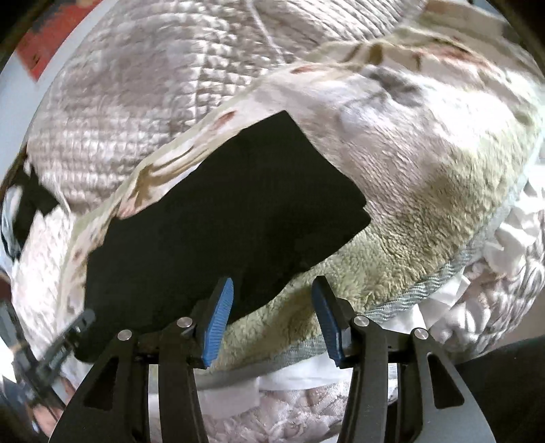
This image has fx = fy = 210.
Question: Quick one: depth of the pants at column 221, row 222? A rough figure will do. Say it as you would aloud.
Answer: sixteen centimetres

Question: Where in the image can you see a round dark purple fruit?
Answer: no round dark purple fruit in view

